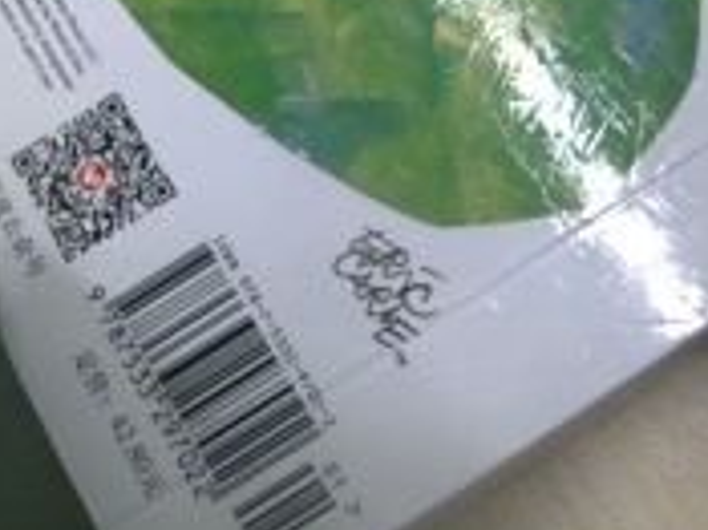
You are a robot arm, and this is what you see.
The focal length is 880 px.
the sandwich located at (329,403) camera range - No sandwich in view.
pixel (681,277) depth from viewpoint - 9.9 cm.
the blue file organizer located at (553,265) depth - No blue file organizer visible.
